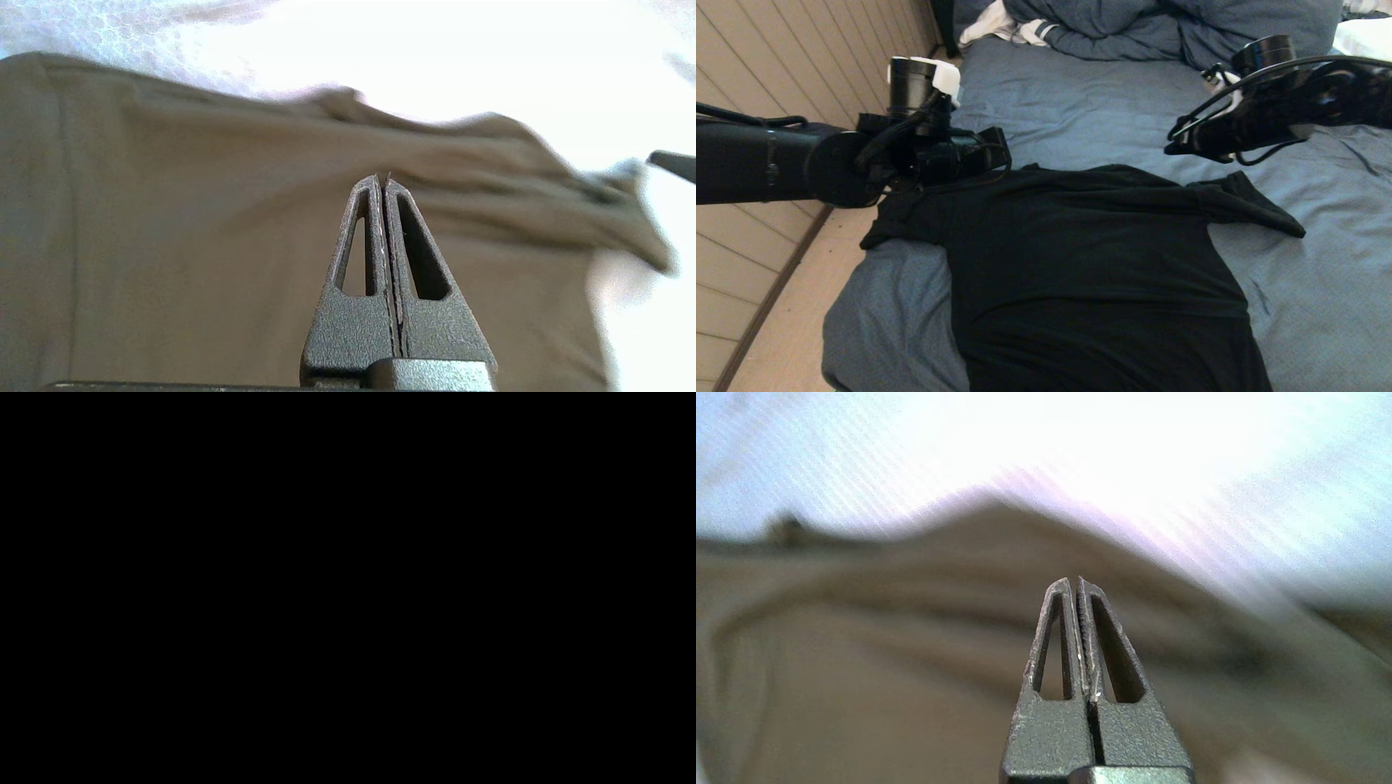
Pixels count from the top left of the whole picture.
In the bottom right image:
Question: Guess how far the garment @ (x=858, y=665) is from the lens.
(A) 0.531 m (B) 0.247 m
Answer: B

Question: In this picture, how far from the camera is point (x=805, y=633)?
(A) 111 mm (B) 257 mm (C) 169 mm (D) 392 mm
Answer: B

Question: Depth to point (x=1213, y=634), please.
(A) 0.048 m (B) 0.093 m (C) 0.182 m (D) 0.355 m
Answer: C

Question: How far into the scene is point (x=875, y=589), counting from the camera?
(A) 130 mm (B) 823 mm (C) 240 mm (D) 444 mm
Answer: C

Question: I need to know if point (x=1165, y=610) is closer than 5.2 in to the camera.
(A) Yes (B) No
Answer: B

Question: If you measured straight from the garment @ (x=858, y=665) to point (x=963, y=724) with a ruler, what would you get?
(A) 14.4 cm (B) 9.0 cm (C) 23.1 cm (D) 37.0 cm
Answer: B

